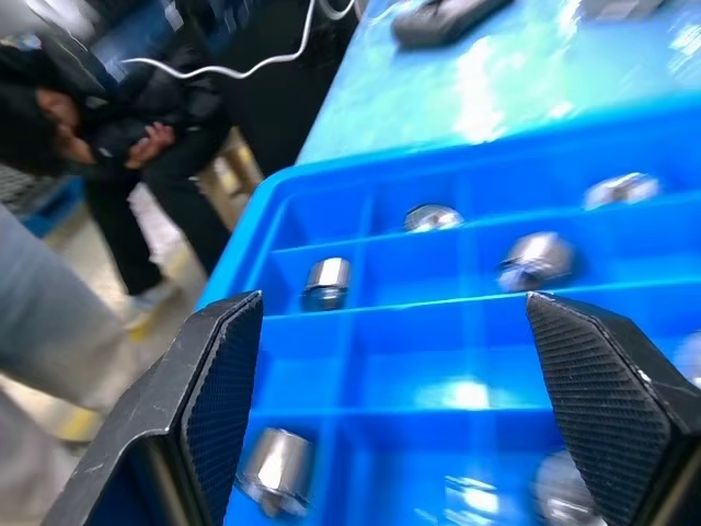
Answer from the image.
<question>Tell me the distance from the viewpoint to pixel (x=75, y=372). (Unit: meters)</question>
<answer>0.866 m</answer>
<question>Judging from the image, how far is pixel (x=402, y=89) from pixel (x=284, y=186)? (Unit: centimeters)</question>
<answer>21.5 cm</answer>
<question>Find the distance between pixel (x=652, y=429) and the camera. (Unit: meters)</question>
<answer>0.062 m</answer>
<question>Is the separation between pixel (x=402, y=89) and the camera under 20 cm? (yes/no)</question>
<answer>no</answer>
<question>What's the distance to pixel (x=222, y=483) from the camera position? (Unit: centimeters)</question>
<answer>7.1 cm</answer>
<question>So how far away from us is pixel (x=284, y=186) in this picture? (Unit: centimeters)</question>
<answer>23.5 cm</answer>
